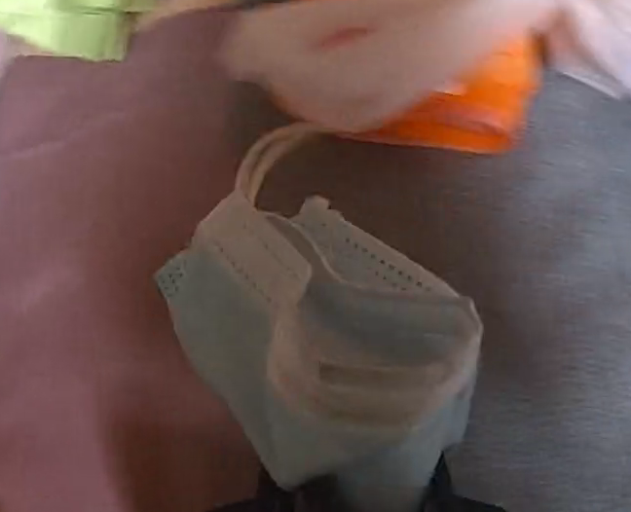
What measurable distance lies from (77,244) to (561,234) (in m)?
0.140

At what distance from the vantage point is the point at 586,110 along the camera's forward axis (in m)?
0.155

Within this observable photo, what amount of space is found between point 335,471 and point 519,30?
0.087m

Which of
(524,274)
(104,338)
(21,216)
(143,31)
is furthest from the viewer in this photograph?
(143,31)

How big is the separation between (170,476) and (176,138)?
4.03 inches

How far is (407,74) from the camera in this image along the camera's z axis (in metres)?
0.107

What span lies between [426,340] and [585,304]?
5.7 cm

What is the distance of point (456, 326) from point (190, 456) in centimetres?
7.9

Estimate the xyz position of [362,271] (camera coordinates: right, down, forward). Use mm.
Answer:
(9, 3, 109)

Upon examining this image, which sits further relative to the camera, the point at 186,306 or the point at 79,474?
the point at 79,474

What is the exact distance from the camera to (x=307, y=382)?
9.7 cm

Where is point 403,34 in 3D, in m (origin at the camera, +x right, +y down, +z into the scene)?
(0.016, -0.042, 0.108)

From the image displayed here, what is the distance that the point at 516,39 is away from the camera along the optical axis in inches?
4.26

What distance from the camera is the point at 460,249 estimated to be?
14.7cm

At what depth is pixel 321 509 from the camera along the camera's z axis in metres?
0.102

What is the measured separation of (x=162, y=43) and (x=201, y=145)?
57 millimetres

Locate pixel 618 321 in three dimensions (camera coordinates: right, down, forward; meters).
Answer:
(0.072, 0.015, 0.129)

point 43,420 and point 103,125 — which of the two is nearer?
point 43,420

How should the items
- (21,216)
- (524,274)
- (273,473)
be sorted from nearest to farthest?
(273,473) < (524,274) < (21,216)

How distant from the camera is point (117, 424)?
149 mm

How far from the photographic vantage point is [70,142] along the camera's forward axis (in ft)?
0.648

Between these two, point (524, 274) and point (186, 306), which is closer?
point (186, 306)

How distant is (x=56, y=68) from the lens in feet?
0.719
